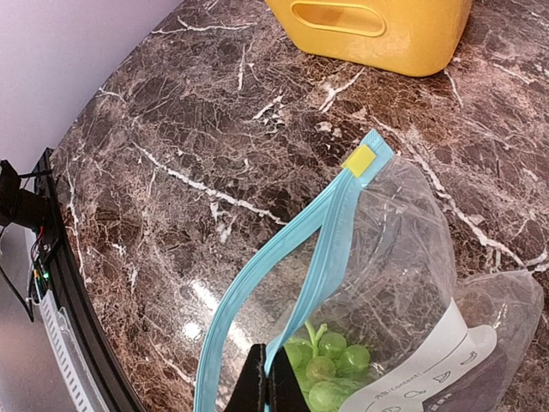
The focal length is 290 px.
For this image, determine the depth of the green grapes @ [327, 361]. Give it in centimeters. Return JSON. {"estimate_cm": 17.4}
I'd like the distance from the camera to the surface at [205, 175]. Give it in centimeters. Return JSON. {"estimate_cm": 30.1}
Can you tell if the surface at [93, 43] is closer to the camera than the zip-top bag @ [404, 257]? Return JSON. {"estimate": false}
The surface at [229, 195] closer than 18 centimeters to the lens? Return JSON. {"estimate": false}
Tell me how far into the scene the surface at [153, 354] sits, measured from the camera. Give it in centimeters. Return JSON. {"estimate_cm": 25.4}
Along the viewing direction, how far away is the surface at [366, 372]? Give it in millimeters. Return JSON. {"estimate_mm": 167}
